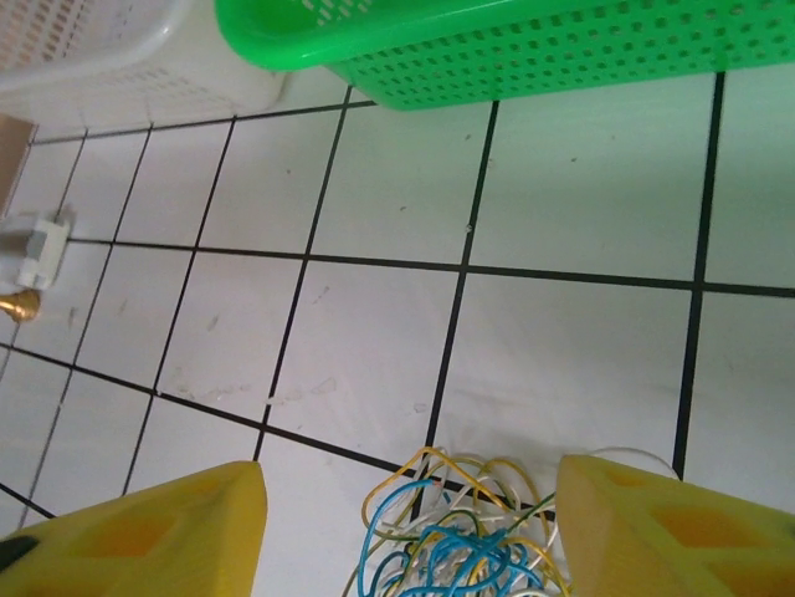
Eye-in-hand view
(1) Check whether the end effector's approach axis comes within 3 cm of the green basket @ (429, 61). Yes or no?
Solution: no
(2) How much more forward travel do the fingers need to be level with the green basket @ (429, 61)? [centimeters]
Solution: 16.7 cm
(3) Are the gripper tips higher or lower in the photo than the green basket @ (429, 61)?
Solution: lower
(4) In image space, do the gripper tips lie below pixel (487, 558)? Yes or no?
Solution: no
